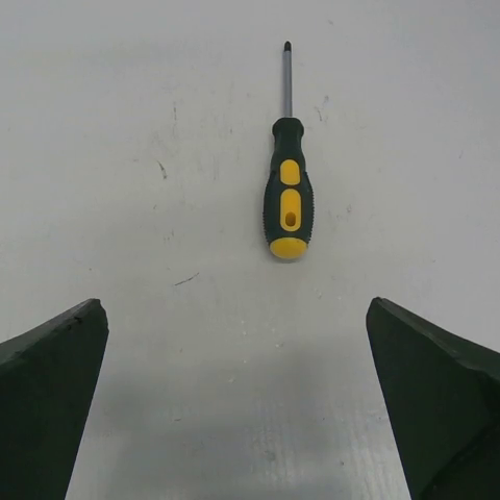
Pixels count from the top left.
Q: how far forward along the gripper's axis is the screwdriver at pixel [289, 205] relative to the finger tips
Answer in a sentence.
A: It's 7.6 cm.
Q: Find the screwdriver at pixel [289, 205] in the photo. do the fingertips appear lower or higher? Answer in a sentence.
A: In the photo, the fingertips appear lower than the screwdriver at pixel [289, 205].
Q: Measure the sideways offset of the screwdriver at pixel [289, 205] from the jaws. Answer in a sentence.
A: It comes to 2.4 cm right.
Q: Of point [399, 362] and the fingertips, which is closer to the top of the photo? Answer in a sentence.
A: The fingertips are closer to the top edge than point [399, 362].
